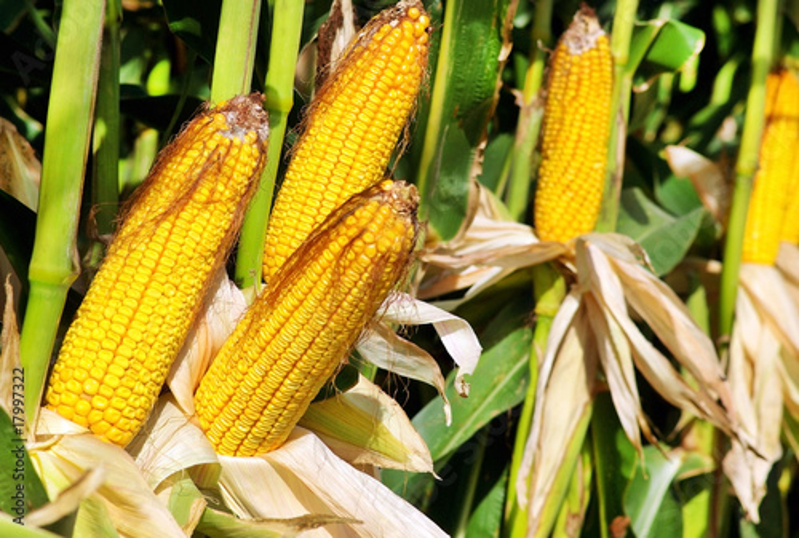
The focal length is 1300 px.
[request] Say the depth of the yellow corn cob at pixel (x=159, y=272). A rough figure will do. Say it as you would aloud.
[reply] Sixty-three centimetres
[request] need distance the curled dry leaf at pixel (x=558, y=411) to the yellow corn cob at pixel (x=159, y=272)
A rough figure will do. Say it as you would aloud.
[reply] Thirty-five centimetres
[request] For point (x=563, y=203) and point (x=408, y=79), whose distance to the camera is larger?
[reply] Point (x=563, y=203)
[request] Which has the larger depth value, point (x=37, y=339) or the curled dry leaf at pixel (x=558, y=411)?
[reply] The curled dry leaf at pixel (x=558, y=411)
